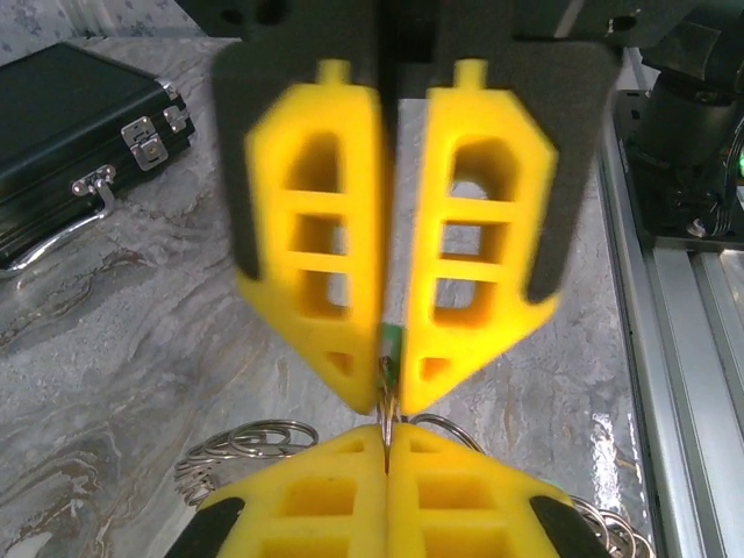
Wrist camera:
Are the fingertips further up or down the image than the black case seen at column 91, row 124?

down

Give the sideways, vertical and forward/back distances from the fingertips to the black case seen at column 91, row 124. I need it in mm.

left by 227 mm, up by 29 mm, forward by 297 mm

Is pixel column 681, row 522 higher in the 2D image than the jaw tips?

no

